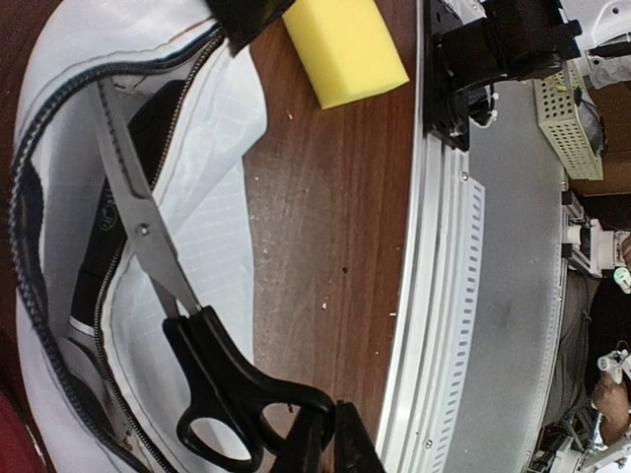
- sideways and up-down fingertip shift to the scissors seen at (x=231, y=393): left: 27 mm, up: 15 mm
